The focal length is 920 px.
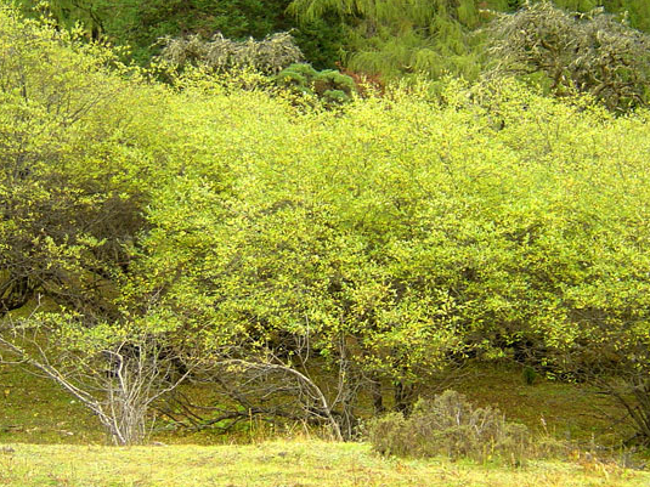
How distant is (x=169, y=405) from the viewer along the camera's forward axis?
1312 cm

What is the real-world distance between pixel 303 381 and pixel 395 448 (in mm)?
4019

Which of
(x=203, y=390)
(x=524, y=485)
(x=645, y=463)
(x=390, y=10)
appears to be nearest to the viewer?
(x=524, y=485)

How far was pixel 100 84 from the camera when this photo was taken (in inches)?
576

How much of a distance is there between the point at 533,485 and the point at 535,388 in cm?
990

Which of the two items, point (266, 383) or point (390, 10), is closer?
point (266, 383)

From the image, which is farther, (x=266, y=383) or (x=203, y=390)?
(x=203, y=390)

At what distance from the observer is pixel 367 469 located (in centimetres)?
745

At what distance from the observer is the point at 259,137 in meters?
13.4

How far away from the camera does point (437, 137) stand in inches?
483

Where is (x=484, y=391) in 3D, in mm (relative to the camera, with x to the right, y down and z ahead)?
(2816, 2619, 16230)

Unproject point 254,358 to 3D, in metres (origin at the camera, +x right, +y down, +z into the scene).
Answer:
(-0.91, 1.49, 11.97)

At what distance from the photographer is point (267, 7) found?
30.7m

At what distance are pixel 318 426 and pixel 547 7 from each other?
1268cm

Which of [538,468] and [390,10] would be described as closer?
[538,468]

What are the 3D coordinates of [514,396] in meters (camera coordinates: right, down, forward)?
(3.30, 2.66, 15.93)

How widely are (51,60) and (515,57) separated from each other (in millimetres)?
10884

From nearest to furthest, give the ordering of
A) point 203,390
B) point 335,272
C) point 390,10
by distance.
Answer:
point 335,272 → point 203,390 → point 390,10

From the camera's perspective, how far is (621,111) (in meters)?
20.4

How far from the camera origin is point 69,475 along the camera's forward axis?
287 inches

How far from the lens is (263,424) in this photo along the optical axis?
12.3 meters

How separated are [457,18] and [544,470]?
20.9 m

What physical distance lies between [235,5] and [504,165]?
60.1 ft
